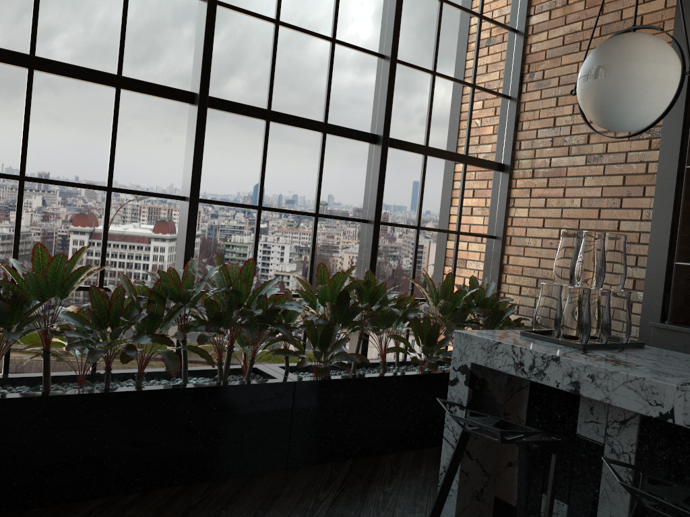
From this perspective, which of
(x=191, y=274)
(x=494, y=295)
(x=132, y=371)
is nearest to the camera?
(x=191, y=274)

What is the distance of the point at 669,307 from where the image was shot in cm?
354

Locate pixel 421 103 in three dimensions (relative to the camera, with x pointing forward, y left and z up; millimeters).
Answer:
(4094, -524, 1064)

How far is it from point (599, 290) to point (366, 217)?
1.93m

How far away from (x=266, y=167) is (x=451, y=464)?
2119 mm

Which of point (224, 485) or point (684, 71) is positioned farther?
point (224, 485)

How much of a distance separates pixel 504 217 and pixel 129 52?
285 cm

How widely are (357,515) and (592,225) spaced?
247 centimetres

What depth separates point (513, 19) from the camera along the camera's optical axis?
4.54 m

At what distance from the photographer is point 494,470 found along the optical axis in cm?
229

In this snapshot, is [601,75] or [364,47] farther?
[364,47]

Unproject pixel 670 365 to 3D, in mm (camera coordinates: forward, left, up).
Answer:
(1898, -1035, -341)

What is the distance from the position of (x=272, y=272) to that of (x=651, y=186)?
2373 mm

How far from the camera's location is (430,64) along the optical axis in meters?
4.11

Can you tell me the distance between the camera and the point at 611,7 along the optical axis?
3.94 metres

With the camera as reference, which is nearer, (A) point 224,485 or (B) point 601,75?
(B) point 601,75

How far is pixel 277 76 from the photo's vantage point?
11.4ft

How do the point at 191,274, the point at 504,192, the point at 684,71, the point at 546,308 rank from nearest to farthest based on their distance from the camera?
the point at 684,71 < the point at 546,308 < the point at 191,274 < the point at 504,192

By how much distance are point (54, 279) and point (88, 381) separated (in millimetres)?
559

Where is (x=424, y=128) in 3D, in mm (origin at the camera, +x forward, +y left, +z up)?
(4129, -552, 901)

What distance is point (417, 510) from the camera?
273cm

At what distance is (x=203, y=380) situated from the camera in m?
2.99

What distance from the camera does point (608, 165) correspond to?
3884 millimetres
